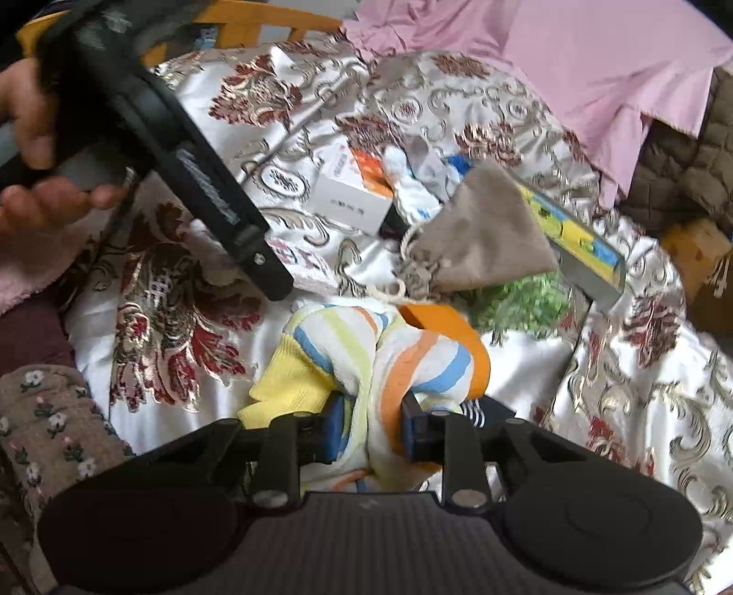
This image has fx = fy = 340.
Operator: Point x=355, y=373 — depth in millimetres? Number only.
Robot: 127
Operator: Which is at a greater distance from the camera, point x=125, y=429 or point x=555, y=97?
Robot: point x=555, y=97
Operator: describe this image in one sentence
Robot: A black gripper holds or closes around a striped cloth among assorted items on a white cover with red and gold patterns, with a hand holding a black device at left and pink fabric behind.
Operator: Need to know how much deeper point x=539, y=368 is than point x=93, y=235. Use millimetres. Number only.
Robot: 103
Operator: How far into the scene is the pink sheet at x=595, y=68, counting from the camera in millimetres? Number only.
Robot: 739
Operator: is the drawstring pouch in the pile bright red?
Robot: No, it's brownish-grey.
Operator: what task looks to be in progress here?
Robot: The gripper seems to be picking up a striped cloth from a pile of items on a patterned cover.
